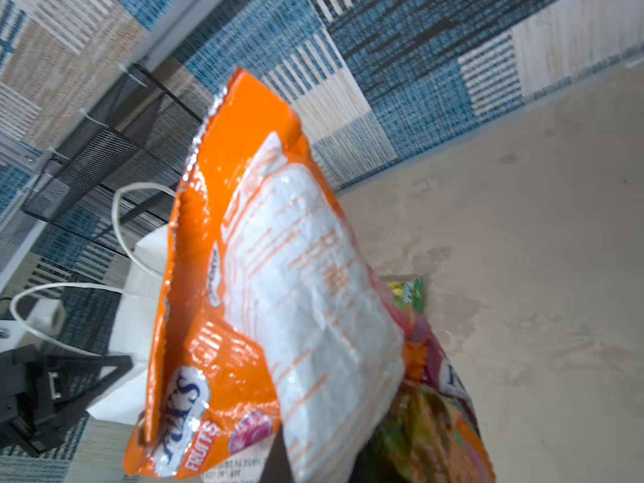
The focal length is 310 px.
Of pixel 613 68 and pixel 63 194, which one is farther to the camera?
pixel 63 194

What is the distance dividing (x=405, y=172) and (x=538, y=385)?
0.362m

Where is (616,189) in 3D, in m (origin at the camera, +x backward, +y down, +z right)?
(-0.370, -0.056, 0.336)

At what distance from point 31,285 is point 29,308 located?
372 millimetres

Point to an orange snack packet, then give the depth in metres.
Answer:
[282, 285], 0.073 metres

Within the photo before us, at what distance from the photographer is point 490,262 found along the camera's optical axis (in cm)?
41.1

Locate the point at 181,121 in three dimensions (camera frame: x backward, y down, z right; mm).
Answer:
(-578, -208, -261)

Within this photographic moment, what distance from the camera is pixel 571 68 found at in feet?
1.562

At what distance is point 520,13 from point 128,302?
62.0 cm

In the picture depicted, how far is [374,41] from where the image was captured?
46.4cm

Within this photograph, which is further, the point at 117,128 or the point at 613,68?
the point at 117,128

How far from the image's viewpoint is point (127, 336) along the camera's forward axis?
1.198ft

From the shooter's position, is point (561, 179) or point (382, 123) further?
point (382, 123)

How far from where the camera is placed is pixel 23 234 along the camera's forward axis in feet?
1.818

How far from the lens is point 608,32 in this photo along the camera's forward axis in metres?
0.438

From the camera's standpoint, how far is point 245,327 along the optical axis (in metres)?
0.085

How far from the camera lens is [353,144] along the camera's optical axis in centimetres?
60.3

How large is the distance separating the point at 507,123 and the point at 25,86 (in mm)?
798
